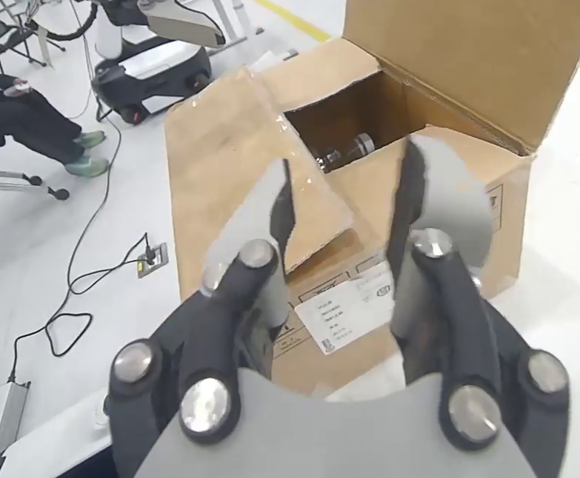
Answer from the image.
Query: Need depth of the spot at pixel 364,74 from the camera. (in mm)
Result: 323
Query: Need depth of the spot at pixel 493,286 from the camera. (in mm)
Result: 305
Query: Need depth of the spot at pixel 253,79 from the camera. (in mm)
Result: 367
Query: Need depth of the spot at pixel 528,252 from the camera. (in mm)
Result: 325
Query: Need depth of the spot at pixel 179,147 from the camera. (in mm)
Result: 353
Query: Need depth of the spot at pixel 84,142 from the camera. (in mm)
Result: 2186
